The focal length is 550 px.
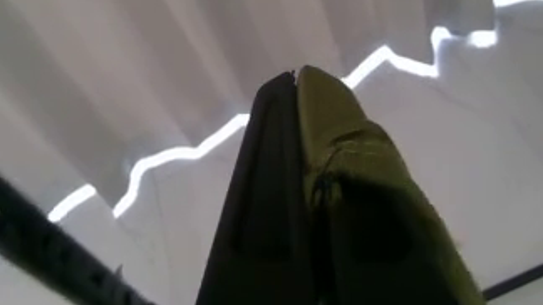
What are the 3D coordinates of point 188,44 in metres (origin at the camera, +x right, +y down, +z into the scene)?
(-0.177, -0.232, 1.137)

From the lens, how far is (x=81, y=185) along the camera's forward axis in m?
1.313

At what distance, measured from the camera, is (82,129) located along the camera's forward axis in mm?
1216

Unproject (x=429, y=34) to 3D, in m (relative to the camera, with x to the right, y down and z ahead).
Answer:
(0.364, -0.272, 1.231)

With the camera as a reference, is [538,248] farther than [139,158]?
No

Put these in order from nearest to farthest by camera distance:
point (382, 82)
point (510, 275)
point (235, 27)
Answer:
point (510, 275) < point (235, 27) < point (382, 82)

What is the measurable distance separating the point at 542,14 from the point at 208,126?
0.845 m

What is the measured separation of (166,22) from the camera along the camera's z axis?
1.079 meters

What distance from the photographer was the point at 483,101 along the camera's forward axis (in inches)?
47.12

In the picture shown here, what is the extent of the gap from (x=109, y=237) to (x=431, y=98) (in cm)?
82.8

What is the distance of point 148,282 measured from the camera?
120.0cm

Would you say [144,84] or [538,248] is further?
[144,84]

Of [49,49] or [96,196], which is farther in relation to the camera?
[96,196]

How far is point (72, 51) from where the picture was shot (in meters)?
1.069

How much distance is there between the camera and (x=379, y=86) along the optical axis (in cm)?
130.8

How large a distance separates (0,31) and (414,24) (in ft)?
2.842

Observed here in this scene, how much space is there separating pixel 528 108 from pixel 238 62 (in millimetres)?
623

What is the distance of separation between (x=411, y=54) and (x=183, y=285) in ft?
2.448

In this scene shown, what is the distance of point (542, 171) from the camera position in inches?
41.93

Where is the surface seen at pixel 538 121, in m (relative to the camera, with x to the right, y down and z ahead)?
(0.551, -0.065, 1.127)

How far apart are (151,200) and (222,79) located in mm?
359

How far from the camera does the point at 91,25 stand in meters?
1.033

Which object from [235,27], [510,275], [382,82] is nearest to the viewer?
[510,275]
